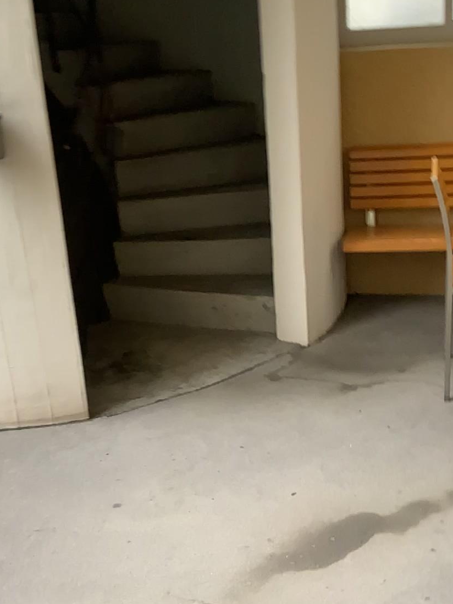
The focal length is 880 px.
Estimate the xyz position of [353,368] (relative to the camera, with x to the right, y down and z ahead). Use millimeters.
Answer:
(522, 274, 3582)

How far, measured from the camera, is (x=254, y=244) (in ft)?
14.6

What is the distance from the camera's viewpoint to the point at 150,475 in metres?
2.88

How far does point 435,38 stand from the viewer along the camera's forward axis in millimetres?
4159

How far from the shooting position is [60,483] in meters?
2.87

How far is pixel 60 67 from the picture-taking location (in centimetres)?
427

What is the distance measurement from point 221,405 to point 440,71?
201 cm

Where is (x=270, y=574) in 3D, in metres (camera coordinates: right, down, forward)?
(0.12, 0.72, 2.31)

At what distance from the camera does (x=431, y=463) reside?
9.12ft

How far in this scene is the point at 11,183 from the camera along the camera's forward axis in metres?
3.03

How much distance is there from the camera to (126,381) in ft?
12.0

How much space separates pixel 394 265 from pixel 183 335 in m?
1.17

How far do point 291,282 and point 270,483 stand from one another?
1285mm

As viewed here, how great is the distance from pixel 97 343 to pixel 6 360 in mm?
908

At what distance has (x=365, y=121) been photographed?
428 cm

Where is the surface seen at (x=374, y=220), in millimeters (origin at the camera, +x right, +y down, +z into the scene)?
(726, -403, 4284)
